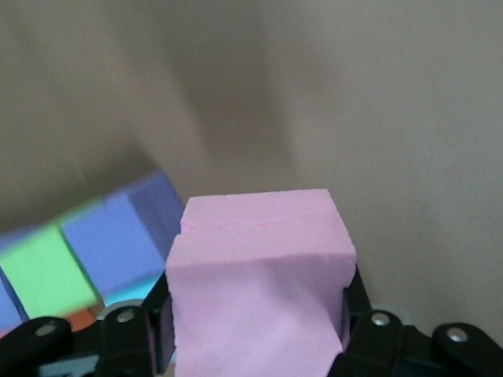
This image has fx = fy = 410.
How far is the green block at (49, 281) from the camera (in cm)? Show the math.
True span ≈ 6.4 cm
Edge pixels: (25, 238), (68, 314)
Span in pixels = √((68 - 25)² + (314 - 238)²) = 87 px
Depth = focal length × true span / span in pixels = 410 × 6.4 / 87 = 30.2 cm
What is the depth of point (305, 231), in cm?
14.4
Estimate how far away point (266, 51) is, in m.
0.297
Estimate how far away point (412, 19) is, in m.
0.278
